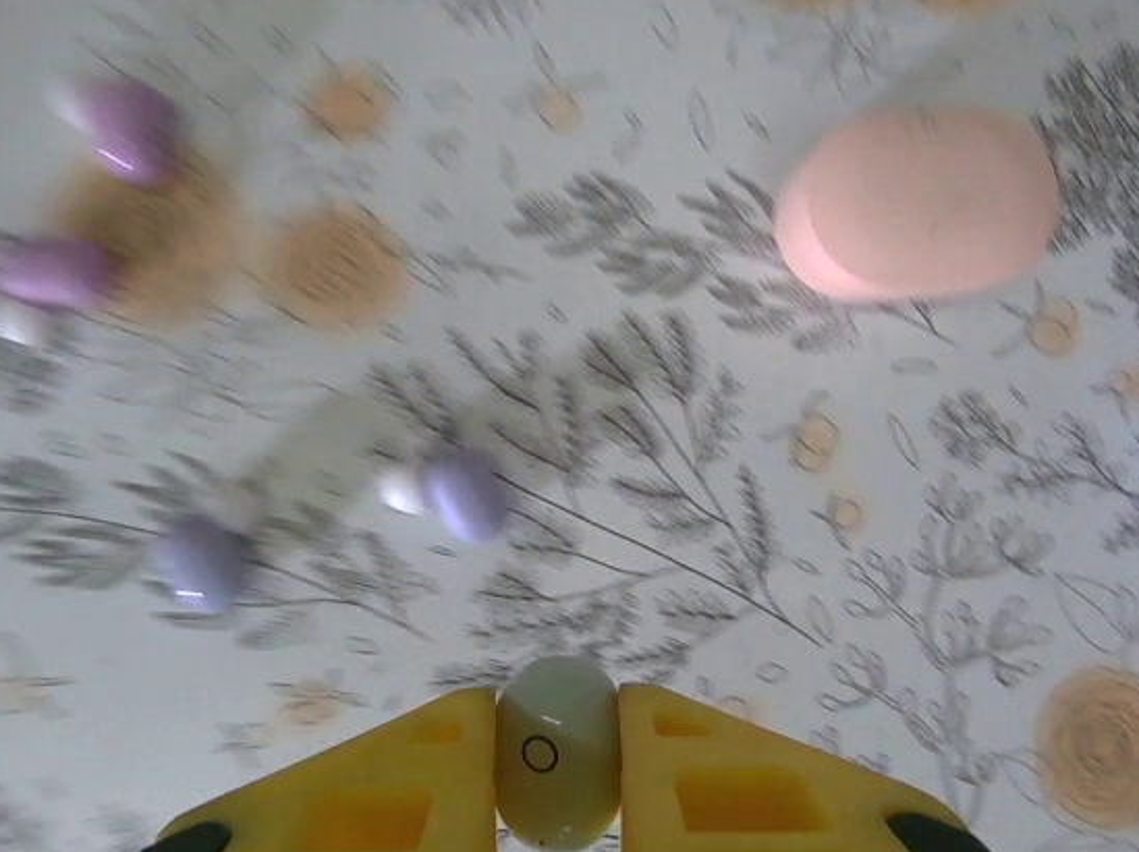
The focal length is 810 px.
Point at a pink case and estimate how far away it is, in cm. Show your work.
Position in the image: (920, 197)
Edge pixels: (775, 211), (1059, 195)
Span in the image = √((1059 − 775)² + (211 − 195)²) = 284 px
Actual span ≈ 6.1 cm
Distance from the camera = focal length × actual span ÷ span in the image = 810 × 6.1 ÷ 284 = 17.4 cm
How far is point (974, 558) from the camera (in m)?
0.20
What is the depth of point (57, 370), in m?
0.18
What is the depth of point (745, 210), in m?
0.20
